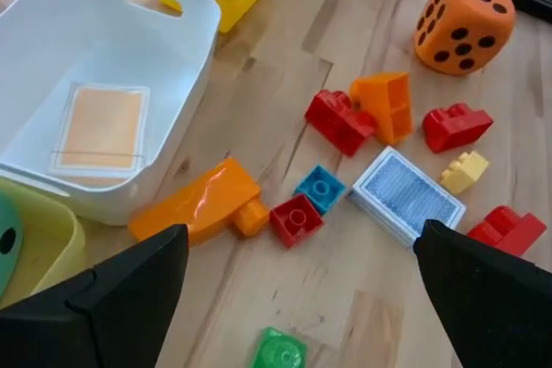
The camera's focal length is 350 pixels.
Q1. Grasp planning: width of the blue block near (322, 187) in centimeters? Just the number.
A1. 3.2

Q2. How far away from the viewer does the blue block near (322, 187) sit in centimeters? Just the number.
A2. 30.1

Q3. Now find how far the orange block near (380, 94) is from the blue block near (322, 187). (Unit: centimeters) Just the number.
A3. 11.1

Q4. Straight-line distance, the white tray near (70, 36) to the small red block near (295, 219) in centimeters? Just the number.
A4. 25.9

Q5. How far back from the lens is the small red block near (295, 219) in centimeters? Just the number.
A5. 28.6

